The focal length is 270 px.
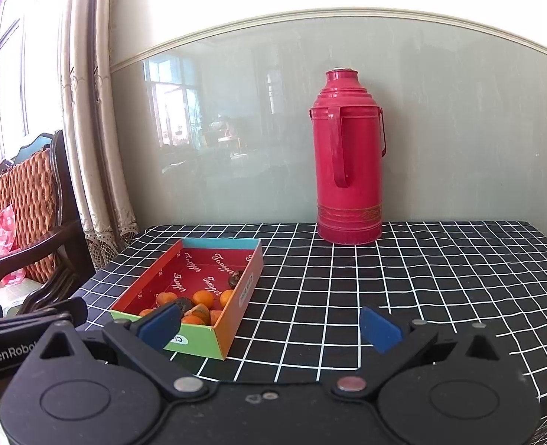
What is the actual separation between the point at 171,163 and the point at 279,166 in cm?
31.9

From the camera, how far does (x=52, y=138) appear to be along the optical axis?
0.69 meters

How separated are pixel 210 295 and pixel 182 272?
0.456 feet

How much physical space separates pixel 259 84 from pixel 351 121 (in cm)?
28.7

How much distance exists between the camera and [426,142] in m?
0.59

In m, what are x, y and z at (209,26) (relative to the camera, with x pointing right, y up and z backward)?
(-0.169, 0.536, -0.597)

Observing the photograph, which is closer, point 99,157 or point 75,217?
point 99,157

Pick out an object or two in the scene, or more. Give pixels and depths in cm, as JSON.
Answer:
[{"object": "black tablecloth", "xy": [408, 285], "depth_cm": 40.5}, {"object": "tall red thermos", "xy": [348, 158], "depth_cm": 49.7}]

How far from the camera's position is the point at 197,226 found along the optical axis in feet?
2.46

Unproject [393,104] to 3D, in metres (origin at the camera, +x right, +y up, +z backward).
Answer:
(0.286, 0.288, -0.577)

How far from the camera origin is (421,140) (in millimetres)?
589

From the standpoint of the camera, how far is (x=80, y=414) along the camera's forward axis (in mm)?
35

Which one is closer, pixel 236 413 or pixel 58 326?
pixel 236 413

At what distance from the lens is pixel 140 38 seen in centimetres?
63.9

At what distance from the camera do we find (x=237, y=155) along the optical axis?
70.7 centimetres

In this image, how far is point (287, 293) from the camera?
428 millimetres

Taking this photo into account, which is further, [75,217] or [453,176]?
[75,217]

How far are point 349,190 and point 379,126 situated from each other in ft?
0.48
